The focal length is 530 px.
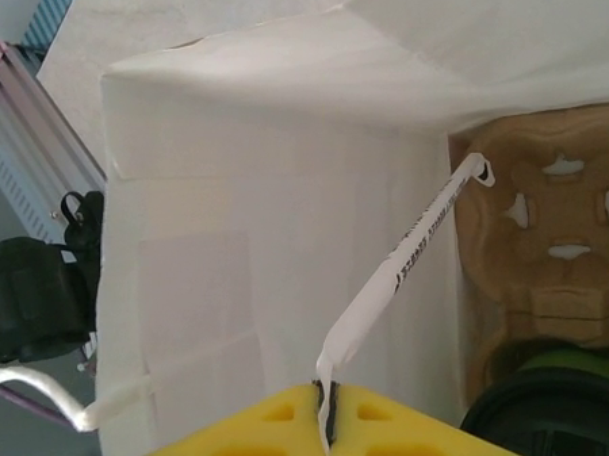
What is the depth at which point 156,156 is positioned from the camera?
118 millimetres

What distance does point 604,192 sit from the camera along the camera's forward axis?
28.9 cm

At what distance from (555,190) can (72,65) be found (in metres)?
0.46

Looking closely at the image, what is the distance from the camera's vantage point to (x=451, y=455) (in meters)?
0.07

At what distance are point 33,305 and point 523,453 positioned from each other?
0.33 metres

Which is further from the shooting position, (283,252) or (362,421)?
(283,252)

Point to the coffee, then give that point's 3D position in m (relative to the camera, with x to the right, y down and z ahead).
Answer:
(585,437), at (0.102, 0.076, 0.191)

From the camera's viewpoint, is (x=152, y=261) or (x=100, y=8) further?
(x=100, y=8)

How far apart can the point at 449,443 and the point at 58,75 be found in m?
0.58

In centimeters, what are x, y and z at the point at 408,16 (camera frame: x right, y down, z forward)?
(1.8, -3.6, 8.9)

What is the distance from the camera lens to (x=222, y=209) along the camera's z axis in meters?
0.14

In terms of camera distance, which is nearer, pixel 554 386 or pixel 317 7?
pixel 554 386

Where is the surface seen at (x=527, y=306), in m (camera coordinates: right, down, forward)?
(0.119, 0.042, 0.280)

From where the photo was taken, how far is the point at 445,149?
0.938 ft

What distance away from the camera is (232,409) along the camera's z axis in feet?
0.47

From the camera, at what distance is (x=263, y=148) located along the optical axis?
152 mm

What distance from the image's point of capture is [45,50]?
0.62 metres

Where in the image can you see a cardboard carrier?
(569, 199)

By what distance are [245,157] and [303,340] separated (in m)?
0.06

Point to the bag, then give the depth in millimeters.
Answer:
[230, 226], 142 millimeters
